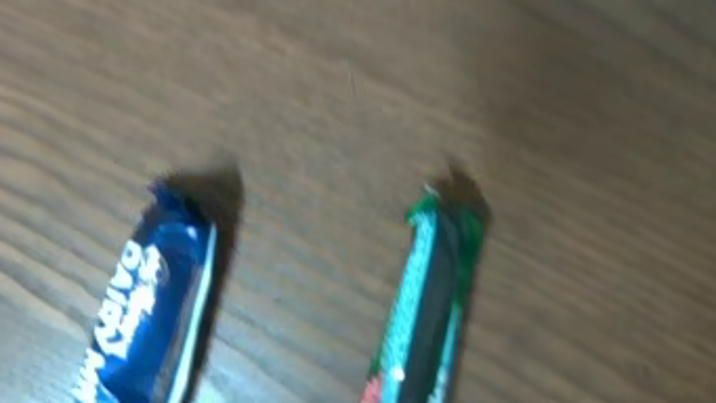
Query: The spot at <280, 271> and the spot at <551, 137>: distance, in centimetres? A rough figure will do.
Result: The Euclidean distance from the spot at <280, 271> to the spot at <551, 137> measures 12 centimetres.
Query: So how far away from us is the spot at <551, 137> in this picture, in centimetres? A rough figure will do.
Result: The camera is separated from the spot at <551, 137> by 27 centimetres.
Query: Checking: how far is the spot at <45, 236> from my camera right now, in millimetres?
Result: Relative to the camera, the spot at <45, 236> sits at a depth of 272 millimetres.
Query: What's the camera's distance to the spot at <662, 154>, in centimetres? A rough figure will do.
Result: The distance between the lens and the spot at <662, 154> is 27 centimetres.
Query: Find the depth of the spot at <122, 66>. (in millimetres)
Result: The range from the camera to the spot at <122, 66> is 275 millimetres.
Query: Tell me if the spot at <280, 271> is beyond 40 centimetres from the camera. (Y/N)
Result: N.
